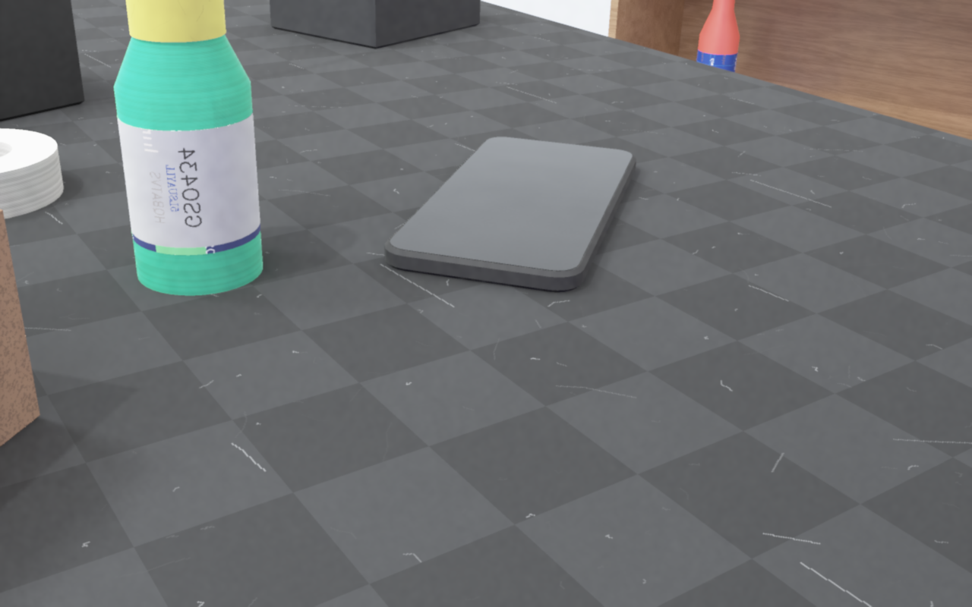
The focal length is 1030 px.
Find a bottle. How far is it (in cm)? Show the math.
Position in the image: (188, 150)
Edges: (122, 150), (253, 140)
Size in the image = √((253 - 122)² + (150 - 140)²) = 131 px
Physical size ≈ 4.2 cm
Depth = focal length · physical size / size in the image = 1030 · 4.2 / 131 = 33.0 cm
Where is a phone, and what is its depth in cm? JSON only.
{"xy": [517, 215], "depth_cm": 40.9}
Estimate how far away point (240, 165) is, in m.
0.345
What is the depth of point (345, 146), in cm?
51.1
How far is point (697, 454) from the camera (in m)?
0.276
